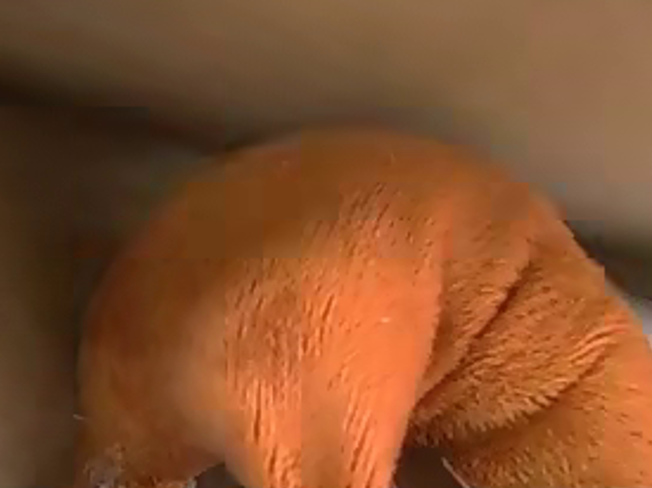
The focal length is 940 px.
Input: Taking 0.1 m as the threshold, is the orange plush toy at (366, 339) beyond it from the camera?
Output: No
